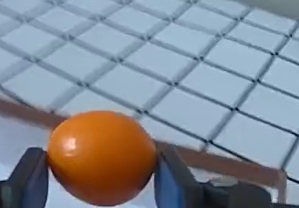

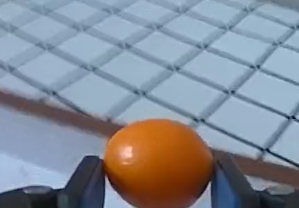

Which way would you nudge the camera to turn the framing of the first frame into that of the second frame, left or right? Left
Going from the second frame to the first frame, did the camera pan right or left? Right
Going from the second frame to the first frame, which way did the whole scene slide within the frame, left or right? Left
